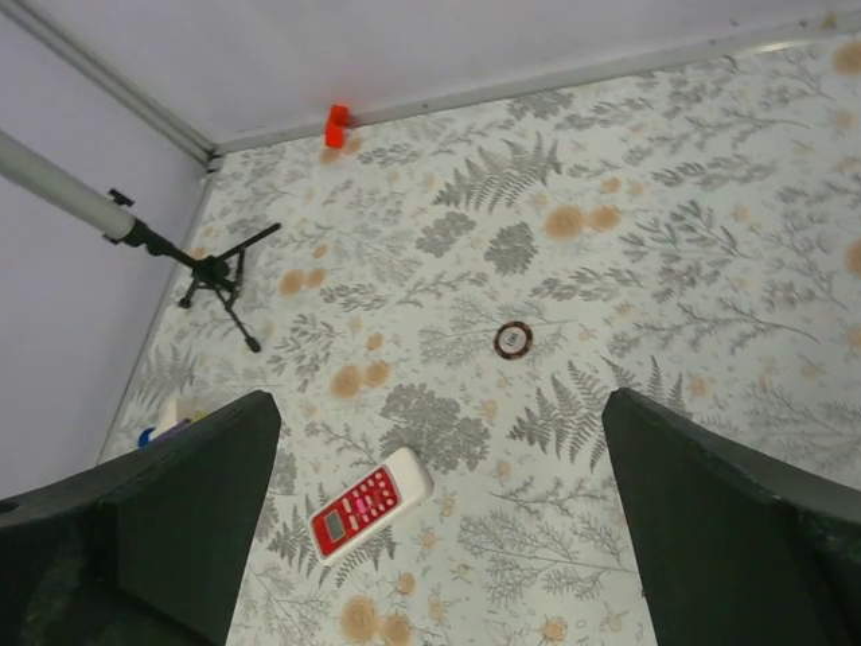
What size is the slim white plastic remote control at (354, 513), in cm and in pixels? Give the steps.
Actual size: about 13.2 cm
Endpoints: (314, 542), (423, 467)
Apparent size = sqrt((423 - 314)^2 + (542 - 467)^2) = 132 px
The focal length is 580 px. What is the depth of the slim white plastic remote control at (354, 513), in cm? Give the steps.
Depth = focal length * actual size / apparent size = 580 * 13.2 / 132 = 58.0 cm
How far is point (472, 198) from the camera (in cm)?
66.1
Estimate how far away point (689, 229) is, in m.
0.524
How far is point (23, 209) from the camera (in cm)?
78.3
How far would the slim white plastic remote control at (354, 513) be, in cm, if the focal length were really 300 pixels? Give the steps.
Depth = focal length * actual size / apparent size = 300 * 13.2 / 132 = 30.0 cm
